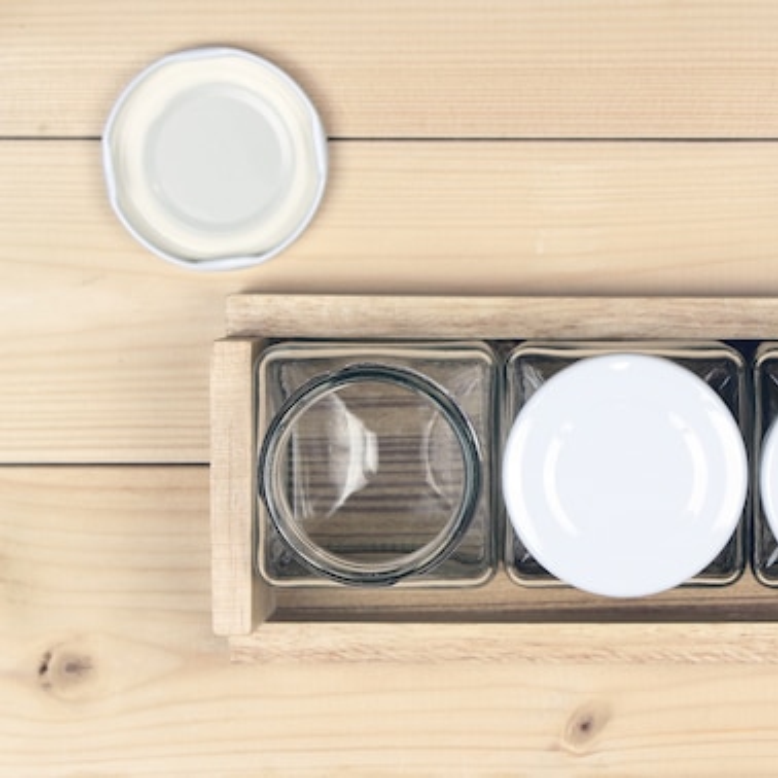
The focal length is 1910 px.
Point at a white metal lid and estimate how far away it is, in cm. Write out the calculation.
Pixel: (624, 474)
Edges: (505, 492), (746, 455)
Apparent size = sqrt((746 - 505)^2 + (492 - 455)^2) = 244 px
Real size ≈ 6.8 cm
Depth = focal length * real size / apparent size = 1910 * 6.8 / 244 = 53.2 cm
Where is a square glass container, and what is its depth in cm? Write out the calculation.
Pixel: (678, 352)
Edges: (503, 425), (748, 429)
Apparent size = sqrt((748 - 503)^2 + (429 - 425)^2) = 245 px
Real size ≈ 7.2 cm
Depth = focal length * real size / apparent size = 1910 * 7.2 / 245 = 56.1 cm
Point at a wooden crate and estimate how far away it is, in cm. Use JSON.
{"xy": [593, 616], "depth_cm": 57.8}
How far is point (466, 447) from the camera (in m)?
0.54
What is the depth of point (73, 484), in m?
0.60
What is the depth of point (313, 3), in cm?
58.8
